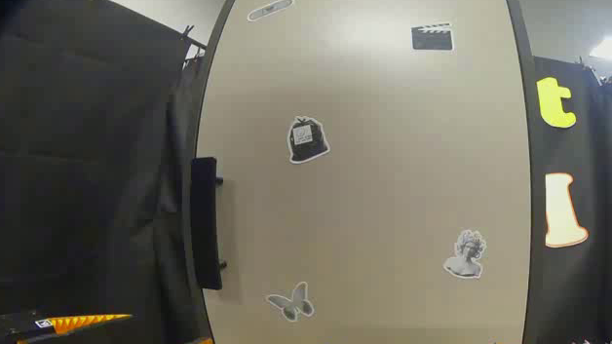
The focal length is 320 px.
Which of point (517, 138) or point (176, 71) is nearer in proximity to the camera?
point (517, 138)

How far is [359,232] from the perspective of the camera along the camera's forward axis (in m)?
0.288

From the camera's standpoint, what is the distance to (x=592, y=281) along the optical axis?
60.2cm

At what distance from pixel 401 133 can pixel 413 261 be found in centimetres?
14.0

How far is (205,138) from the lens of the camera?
0.357 metres

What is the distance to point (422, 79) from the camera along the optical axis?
11.31 inches

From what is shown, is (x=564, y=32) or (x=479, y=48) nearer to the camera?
(x=479, y=48)

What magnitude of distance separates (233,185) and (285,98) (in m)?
0.117

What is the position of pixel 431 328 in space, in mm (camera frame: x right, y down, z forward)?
(115, 178, 253)

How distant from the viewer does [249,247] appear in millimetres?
322

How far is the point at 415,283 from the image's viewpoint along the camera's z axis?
0.867ft

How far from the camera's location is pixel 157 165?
40.91 inches

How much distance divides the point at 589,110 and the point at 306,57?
114.6cm

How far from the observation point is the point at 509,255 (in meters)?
0.237

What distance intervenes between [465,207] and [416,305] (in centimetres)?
12.1

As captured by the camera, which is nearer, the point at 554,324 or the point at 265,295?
the point at 265,295

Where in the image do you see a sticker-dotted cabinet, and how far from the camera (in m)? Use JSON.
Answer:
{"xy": [371, 194], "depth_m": 0.288}

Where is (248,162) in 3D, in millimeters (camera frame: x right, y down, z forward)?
(-64, -13, 334)
